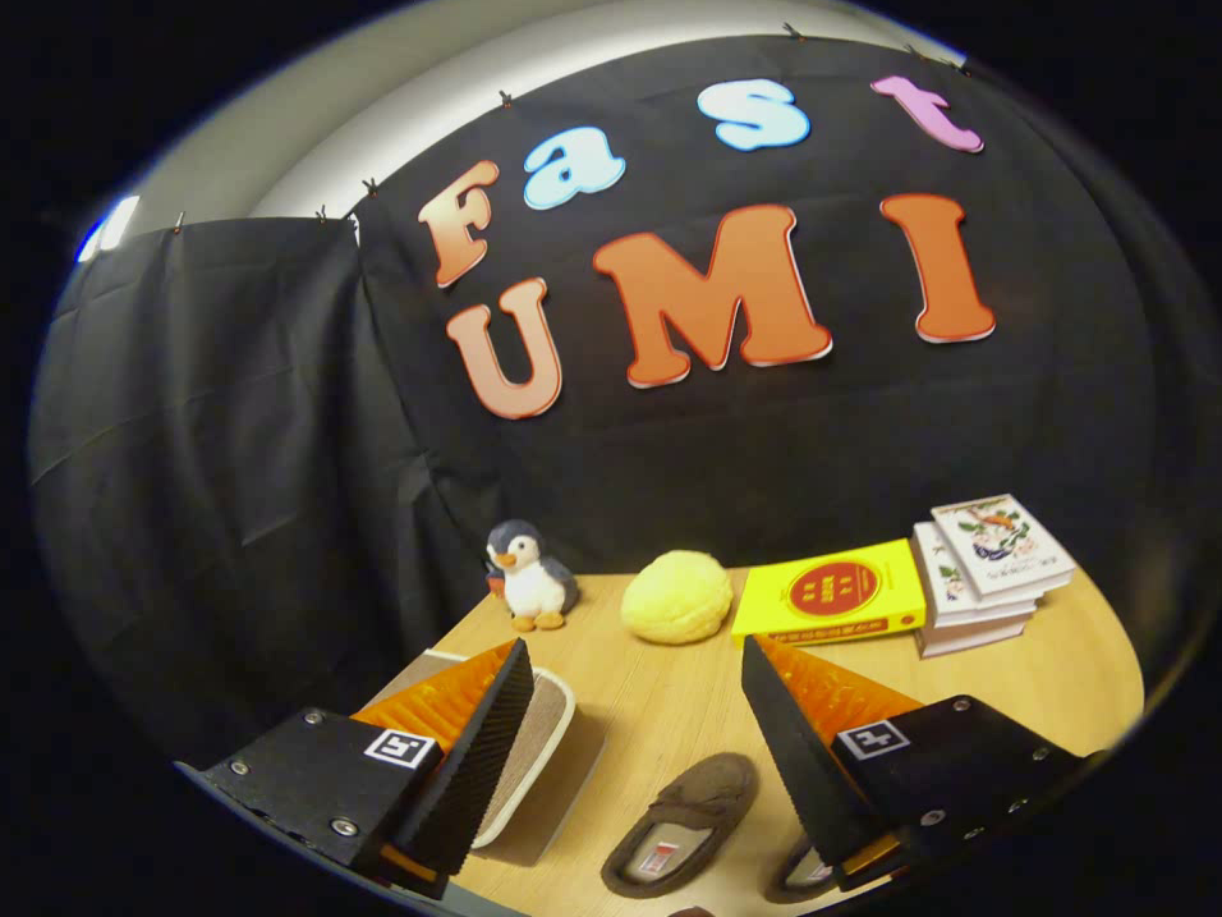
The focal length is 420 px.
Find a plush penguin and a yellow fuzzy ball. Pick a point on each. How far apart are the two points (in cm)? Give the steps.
Plush penguin: pixel (541, 586), depth: about 69.3 cm
Yellow fuzzy ball: pixel (678, 595), depth: about 55.6 cm
Gap in the image plane: about 22.4 cm
Depth gap = 69.3 - 55.6 = 13.7 cm
Straight-line distance = sqrt(gap in the image plane^2 + depth gap^2) = sqrt(22.4^2 + 13.7^2) = 26.3 cm
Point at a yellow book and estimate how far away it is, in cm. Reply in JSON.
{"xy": [848, 595], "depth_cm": 47.4}
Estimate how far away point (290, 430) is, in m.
0.734
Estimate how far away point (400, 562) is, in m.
0.953
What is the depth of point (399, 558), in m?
0.954
